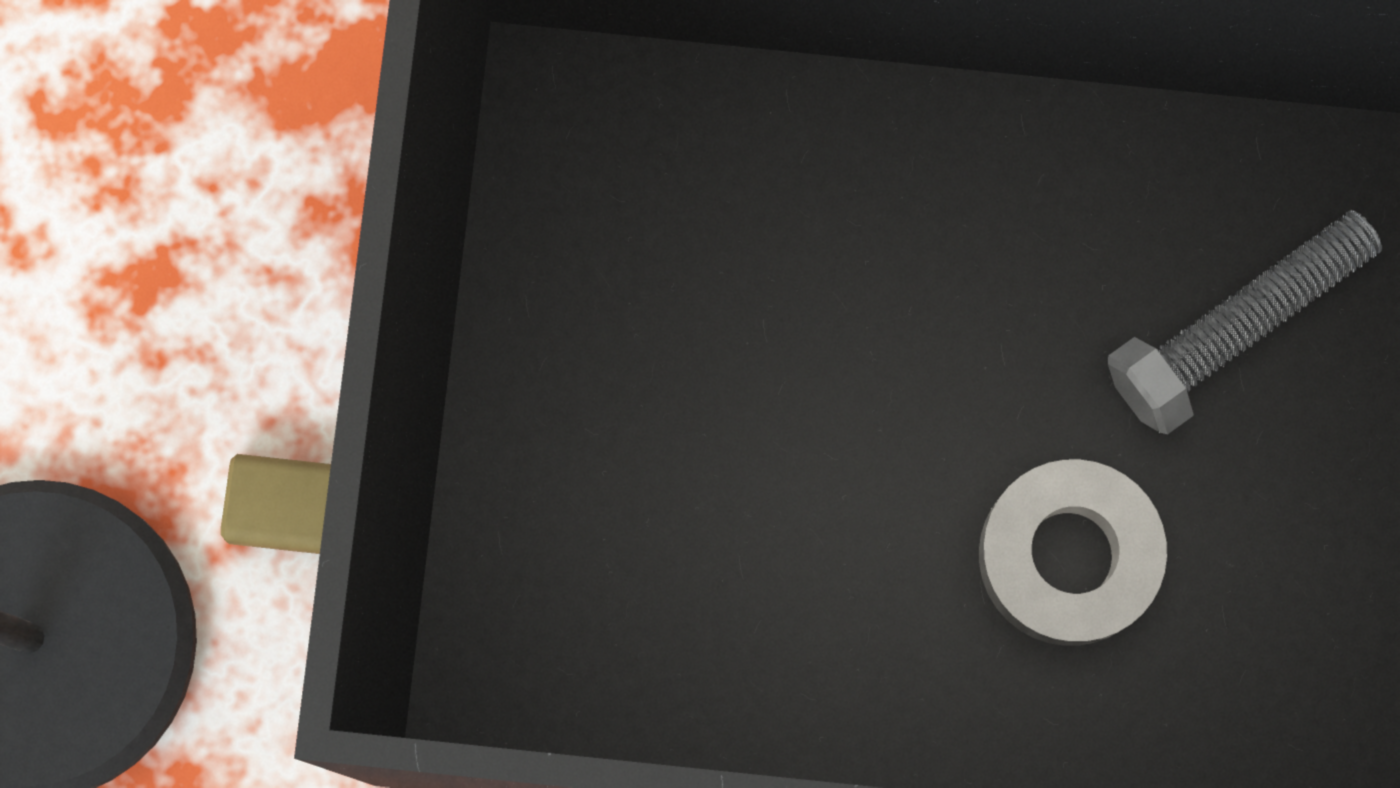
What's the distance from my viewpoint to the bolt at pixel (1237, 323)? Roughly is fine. Around 1.06 metres
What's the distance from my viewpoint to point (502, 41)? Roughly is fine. Around 1.10 metres
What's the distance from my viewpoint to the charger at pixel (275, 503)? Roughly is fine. Around 1.05 metres
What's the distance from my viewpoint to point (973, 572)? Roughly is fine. Around 1.06 metres
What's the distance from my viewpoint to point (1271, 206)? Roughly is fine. Around 1.09 metres
